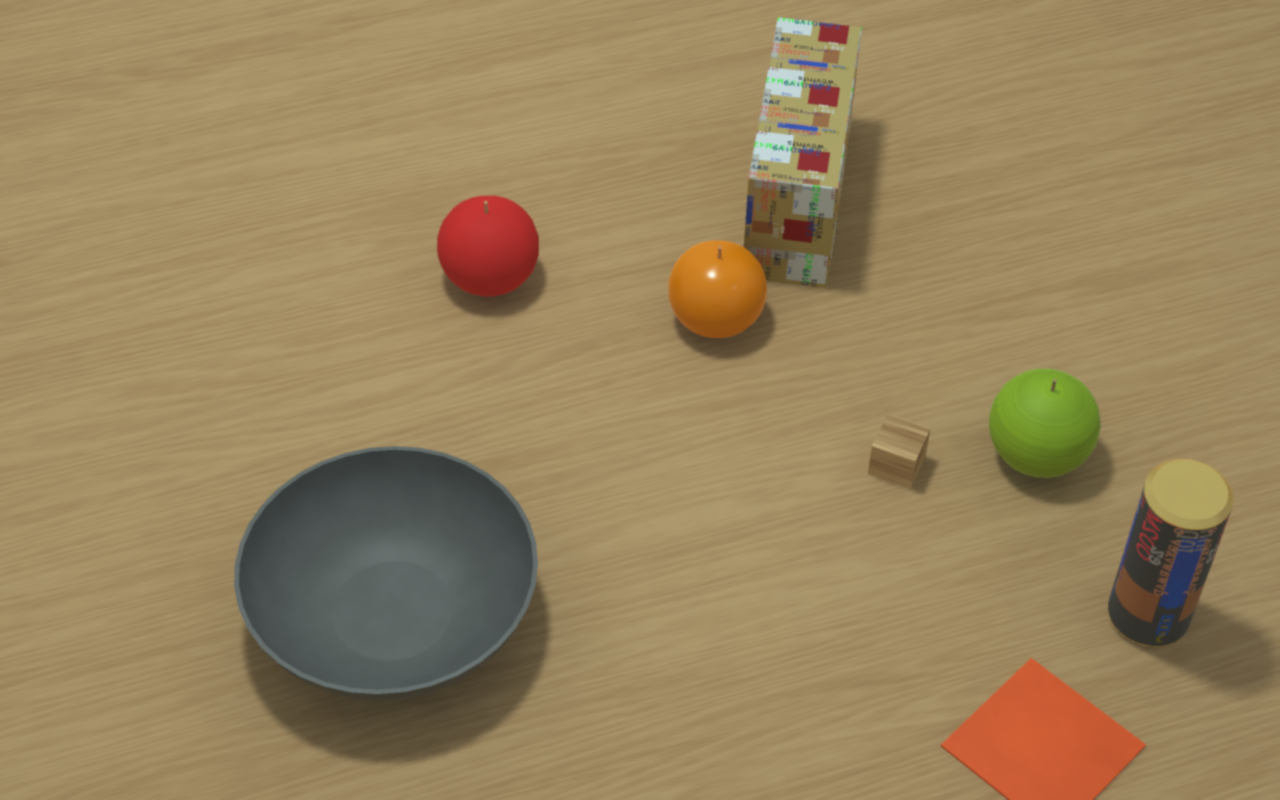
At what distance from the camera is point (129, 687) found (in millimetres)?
1395

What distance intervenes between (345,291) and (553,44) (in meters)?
0.304

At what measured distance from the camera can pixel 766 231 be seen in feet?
5.192

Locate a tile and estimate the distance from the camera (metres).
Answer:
(1042,740), 1.377 metres

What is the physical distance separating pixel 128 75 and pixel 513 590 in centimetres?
60.0

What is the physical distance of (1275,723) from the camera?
139.0 centimetres

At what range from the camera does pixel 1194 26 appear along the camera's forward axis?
5.929 ft

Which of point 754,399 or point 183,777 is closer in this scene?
point 183,777

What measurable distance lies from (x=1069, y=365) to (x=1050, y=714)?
292mm

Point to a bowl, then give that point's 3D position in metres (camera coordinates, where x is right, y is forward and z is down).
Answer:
[386,572], at (-0.164, 1.449, 0.112)

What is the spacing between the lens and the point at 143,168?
5.536 ft

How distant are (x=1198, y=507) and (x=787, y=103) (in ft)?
1.459

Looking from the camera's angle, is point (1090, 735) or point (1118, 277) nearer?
point (1090, 735)

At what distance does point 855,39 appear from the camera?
1.638 m

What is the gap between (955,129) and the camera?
5.665 ft

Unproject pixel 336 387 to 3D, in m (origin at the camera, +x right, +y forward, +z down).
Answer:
(-0.211, 1.553, -0.009)

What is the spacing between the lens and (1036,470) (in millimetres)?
1480

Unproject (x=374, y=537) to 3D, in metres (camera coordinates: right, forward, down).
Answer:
(-0.174, 1.461, 0.090)

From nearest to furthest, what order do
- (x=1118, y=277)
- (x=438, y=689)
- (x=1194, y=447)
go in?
(x=438, y=689) < (x=1194, y=447) < (x=1118, y=277)
